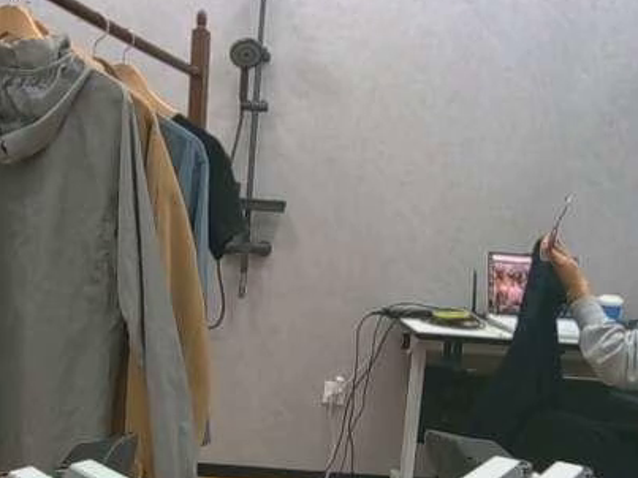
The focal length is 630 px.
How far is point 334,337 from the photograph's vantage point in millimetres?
2406

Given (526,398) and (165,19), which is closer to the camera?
(526,398)

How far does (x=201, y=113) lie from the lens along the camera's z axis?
1.539 meters

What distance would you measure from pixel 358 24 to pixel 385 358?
1245 millimetres

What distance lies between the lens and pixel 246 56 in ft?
7.109

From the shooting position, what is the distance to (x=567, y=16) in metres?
2.460

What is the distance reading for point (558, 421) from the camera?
5.163ft

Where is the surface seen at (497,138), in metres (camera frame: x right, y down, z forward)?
(0.658, -0.368, 2.448)

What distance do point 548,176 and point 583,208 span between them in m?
0.181

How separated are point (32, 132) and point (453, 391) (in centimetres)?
169.0

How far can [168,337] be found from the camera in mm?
866

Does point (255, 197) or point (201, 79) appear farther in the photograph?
point (255, 197)

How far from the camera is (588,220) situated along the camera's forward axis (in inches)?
97.89

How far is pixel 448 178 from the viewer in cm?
243.5

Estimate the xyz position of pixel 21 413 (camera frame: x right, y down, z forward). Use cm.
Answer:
(-44.3, 25.9, 86.5)

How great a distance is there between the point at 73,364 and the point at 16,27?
0.509 metres

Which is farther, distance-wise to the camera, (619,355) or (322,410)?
(322,410)

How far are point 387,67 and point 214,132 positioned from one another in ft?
2.229

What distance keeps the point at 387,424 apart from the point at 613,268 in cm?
105.0

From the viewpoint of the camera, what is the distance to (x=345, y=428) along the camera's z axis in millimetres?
2395

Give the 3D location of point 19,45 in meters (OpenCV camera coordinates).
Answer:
(-0.426, -0.277, 0.873)
